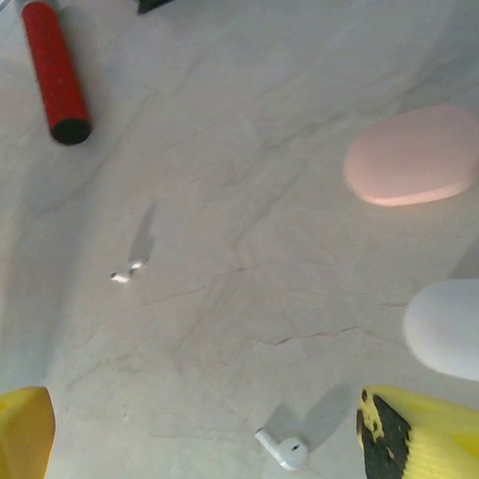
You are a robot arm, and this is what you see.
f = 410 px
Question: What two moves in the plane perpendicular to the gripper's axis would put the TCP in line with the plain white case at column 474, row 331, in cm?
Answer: Move the gripper 10.7 cm right and 2.6 cm down.

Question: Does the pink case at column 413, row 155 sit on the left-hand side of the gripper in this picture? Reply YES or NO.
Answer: NO.

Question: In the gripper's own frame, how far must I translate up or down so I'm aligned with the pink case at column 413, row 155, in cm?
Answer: The up/down offset of the pink case at column 413, row 155 from the tool axis, in the gripper's own frame, is 3.0 cm up.

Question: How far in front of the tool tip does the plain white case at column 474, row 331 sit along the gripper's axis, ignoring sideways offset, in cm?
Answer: Estimated 6.3 cm.

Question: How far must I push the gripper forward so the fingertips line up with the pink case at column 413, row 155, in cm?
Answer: 11.8 cm in the pointing direction.

